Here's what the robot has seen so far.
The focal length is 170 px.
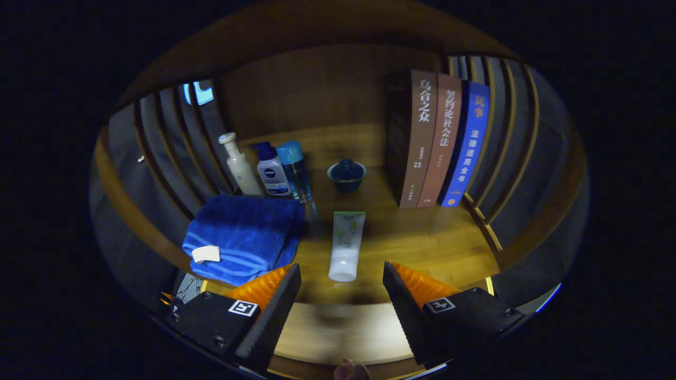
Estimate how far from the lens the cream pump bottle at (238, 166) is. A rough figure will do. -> 28 cm
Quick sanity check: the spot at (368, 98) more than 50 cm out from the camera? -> no
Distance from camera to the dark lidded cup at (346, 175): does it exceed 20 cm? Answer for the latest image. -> yes
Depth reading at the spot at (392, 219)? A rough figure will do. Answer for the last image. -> 29 cm
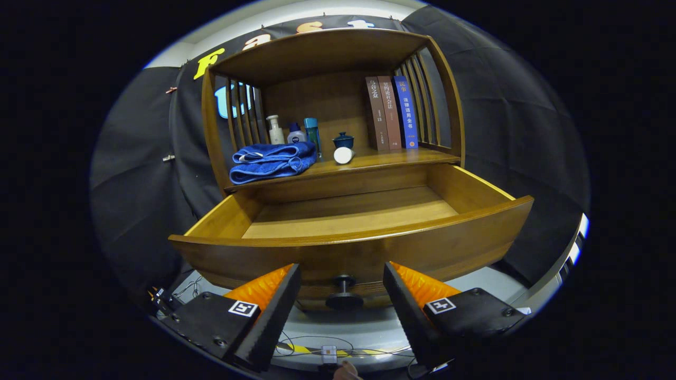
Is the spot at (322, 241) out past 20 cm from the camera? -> no
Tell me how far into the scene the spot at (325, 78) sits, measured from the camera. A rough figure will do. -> 50 cm
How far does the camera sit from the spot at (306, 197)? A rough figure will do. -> 46 cm
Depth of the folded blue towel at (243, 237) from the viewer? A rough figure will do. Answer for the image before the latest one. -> 20 cm
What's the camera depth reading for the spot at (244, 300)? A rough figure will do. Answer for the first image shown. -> 7 cm
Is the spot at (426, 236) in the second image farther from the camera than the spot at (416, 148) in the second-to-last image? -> no
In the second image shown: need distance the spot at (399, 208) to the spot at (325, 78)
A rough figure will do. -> 59 cm
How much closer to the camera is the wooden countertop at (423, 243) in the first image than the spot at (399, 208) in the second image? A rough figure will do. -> 13 cm
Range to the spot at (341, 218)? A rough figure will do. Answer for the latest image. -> 37 cm
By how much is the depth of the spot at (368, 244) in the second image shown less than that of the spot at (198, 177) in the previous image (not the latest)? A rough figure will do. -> 12 cm
